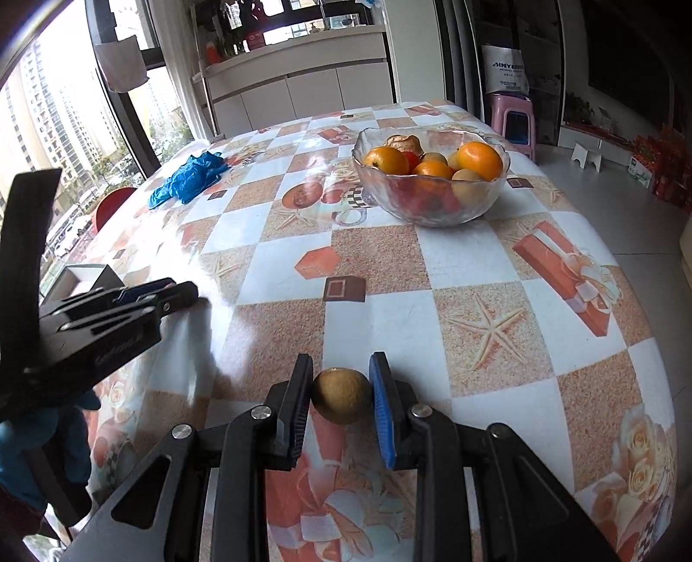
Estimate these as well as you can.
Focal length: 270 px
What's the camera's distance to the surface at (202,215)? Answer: approximately 275 mm
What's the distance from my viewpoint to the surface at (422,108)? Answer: approximately 415 mm
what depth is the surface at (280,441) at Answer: approximately 70 mm
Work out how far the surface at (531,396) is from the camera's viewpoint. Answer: approximately 100 mm
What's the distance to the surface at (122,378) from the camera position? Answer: approximately 150 mm
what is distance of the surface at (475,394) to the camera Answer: approximately 109 mm
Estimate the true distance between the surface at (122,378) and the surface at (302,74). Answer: approximately 1589 mm
